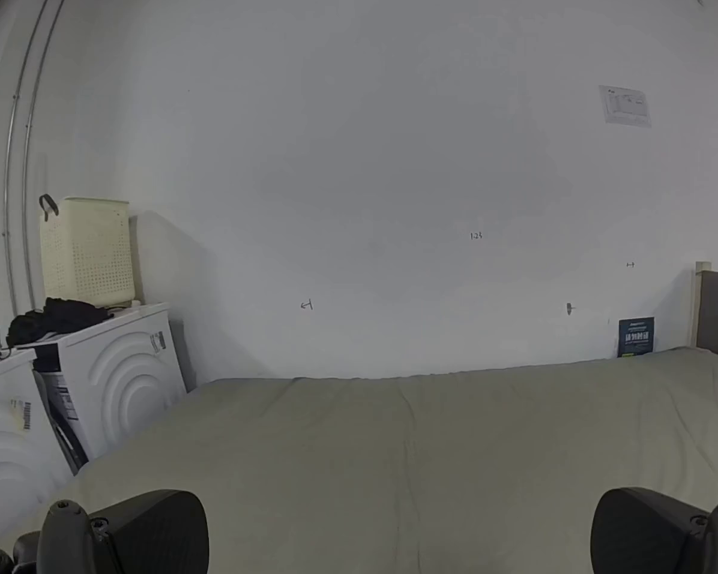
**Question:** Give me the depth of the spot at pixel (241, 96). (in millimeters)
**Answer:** 1247 millimeters

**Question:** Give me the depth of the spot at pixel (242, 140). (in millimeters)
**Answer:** 1269 millimeters

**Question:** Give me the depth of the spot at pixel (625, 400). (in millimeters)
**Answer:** 675 millimeters

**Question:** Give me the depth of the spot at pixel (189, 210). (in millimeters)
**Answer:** 1359 millimeters

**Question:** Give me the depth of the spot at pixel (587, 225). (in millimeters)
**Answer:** 1039 millimeters

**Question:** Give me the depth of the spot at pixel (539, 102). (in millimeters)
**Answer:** 1019 millimeters

